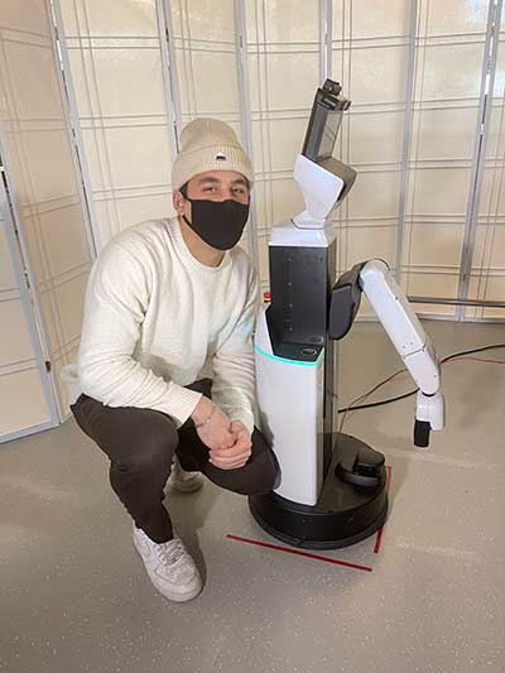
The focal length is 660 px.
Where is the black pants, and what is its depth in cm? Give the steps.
Pixel: (154, 457)
Endpoints: (78, 424), (273, 485)
Size in pixels = sqrt((273 - 78)^2 + (485 - 424)^2) = 204 px
Actual size ≈ 44.8 cm
Distance from the camera = focal length * actual size / size in pixels = 660 * 44.8 / 204 = 144.9 cm
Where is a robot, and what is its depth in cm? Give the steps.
Pixel: (306, 360)
Endpoints: (325, 83), (328, 546)
Size in pixels = sqrt((328 - 325)^2 + (546 - 83)^2) = 463 px
Actual size ≈ 107.5 cm
Distance from the camera = focal length * actual size / size in pixels = 660 * 107.5 / 463 = 153.2 cm
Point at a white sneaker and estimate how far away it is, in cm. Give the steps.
Pixel: (169, 567)
Endpoints: (134, 522), (195, 596)
Size in pixels = sqrt((195 - 134)^2 + (596 - 522)^2) = 96 px
Actual size ≈ 22.5 cm
Distance from the camera = focal length * actual size / size in pixels = 660 * 22.5 / 96 = 154.7 cm
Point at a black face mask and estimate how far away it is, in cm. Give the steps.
Pixel: (217, 221)
Endpoints: (183, 215), (243, 229)
Size in pixels = sqrt((243 - 183)^2 + (229 - 215)^2) = 62 px
Actual size ≈ 13.6 cm
Distance from the camera = focal length * actual size / size in pixels = 660 * 13.6 / 62 = 144.8 cm
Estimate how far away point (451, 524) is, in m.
1.725
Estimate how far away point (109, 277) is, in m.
1.405
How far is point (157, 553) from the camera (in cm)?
154.1
